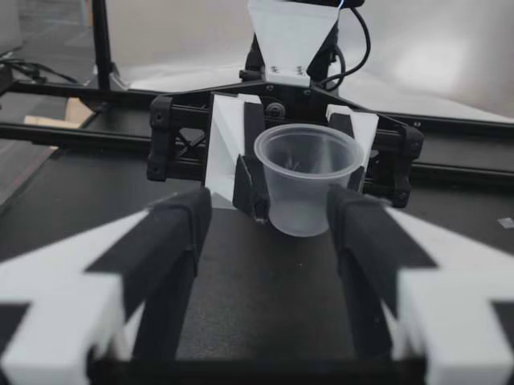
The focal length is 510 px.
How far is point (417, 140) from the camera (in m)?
0.298
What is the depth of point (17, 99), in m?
0.985
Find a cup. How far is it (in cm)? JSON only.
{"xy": [306, 158], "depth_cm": 24.5}
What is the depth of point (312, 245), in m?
0.592
